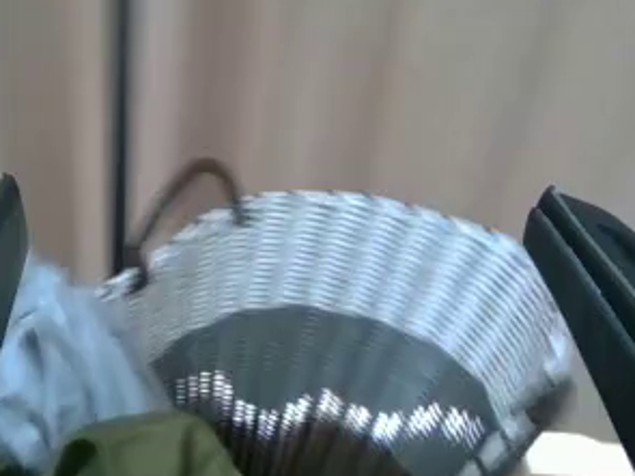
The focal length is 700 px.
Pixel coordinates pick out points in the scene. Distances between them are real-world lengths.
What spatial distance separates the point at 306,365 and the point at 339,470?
128 millimetres

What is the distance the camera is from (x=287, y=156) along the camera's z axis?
877mm

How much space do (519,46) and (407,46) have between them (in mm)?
129

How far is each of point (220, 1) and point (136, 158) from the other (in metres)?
0.222

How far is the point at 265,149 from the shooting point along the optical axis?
86.8 centimetres

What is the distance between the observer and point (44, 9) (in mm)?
747

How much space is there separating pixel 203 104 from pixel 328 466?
1.483 ft

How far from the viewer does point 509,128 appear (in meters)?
0.901

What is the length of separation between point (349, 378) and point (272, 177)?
0.265 metres

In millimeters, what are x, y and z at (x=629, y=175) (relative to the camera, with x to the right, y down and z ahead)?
(402, -81, 973)

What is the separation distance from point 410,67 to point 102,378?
53.1 cm

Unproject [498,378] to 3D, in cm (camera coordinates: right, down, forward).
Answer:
(17.5, 13.9, 71.7)

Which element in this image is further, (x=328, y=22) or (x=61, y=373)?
(x=328, y=22)

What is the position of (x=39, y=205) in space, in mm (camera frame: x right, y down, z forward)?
(-368, -42, 890)

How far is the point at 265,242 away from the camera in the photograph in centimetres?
77.5

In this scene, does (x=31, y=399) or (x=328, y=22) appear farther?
(x=328, y=22)

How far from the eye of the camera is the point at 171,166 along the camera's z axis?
0.872 metres

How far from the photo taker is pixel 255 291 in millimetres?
785

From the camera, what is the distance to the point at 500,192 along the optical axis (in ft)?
3.141

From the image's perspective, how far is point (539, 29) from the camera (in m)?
0.831

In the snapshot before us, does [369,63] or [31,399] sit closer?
[31,399]
